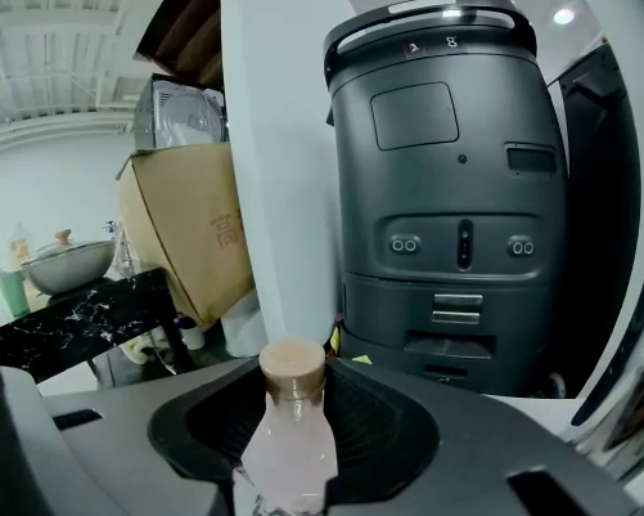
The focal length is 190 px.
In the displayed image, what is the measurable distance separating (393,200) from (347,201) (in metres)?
0.128

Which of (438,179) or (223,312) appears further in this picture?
(223,312)

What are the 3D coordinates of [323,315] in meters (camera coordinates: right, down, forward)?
(0.007, 0.220, 0.725)

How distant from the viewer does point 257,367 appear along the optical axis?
87mm

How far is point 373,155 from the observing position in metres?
0.384

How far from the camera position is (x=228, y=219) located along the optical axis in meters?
0.496

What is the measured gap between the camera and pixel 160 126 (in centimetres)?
80.6

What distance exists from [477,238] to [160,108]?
1.593m

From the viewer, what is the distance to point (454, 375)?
0.378 metres

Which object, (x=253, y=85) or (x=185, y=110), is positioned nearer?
(x=253, y=85)

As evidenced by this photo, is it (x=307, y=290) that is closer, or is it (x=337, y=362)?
(x=337, y=362)

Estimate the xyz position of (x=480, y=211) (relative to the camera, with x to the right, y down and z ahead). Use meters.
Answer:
(0.296, -0.087, 0.313)

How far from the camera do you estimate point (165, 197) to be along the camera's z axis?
1.167ft

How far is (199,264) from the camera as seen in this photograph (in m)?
0.443

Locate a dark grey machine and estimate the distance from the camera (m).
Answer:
(444, 189), 0.333 m

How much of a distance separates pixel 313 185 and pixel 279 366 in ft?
2.049

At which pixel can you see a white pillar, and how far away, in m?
(279,125), 0.483 m

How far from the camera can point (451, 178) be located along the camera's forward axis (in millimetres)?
321

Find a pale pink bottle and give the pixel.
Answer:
(289, 448)

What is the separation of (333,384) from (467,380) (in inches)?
19.31
